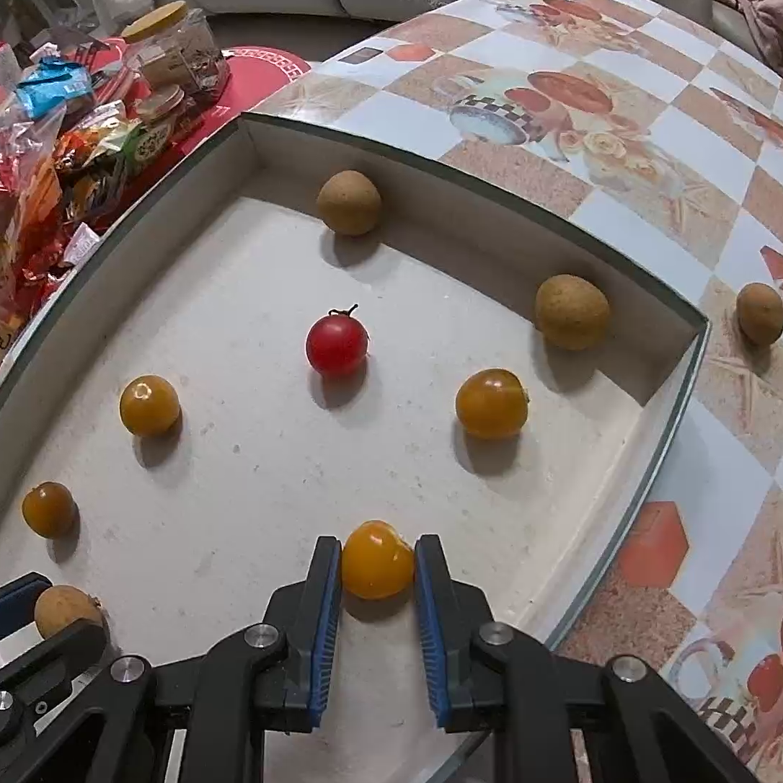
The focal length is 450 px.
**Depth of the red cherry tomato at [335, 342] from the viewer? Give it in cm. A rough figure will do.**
Roughly 13 centimeters from the viewpoint.

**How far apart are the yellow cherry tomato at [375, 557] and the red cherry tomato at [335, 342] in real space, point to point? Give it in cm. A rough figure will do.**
About 7 centimeters.

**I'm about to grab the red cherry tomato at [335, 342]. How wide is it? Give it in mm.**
Probably around 20 millimeters.

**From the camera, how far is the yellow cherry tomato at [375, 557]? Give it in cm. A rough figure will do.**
It's about 11 centimeters away.

